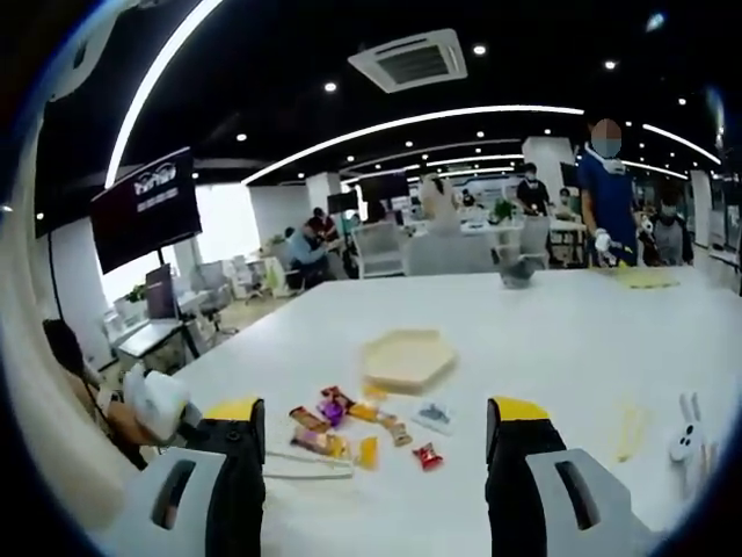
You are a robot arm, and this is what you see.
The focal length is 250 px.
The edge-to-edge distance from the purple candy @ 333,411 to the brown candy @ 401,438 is 8.6 centimetres.
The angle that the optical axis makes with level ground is 14 degrees.
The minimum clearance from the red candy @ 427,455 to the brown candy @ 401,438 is 2.2 centimetres.
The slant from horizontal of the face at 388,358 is 3 degrees.
